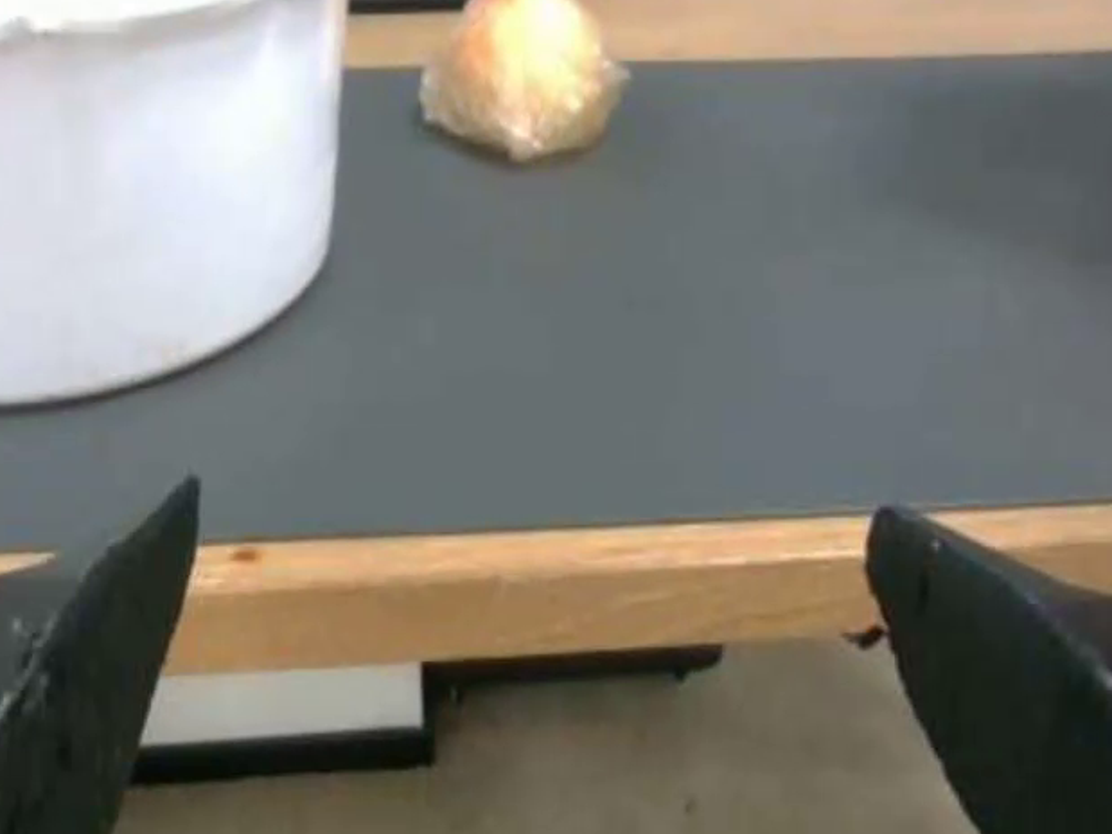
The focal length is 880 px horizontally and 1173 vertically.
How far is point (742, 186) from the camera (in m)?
0.422
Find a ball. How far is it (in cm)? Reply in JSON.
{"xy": [523, 65], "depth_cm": 41.8}
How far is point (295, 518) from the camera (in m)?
0.251
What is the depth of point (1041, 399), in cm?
29.5
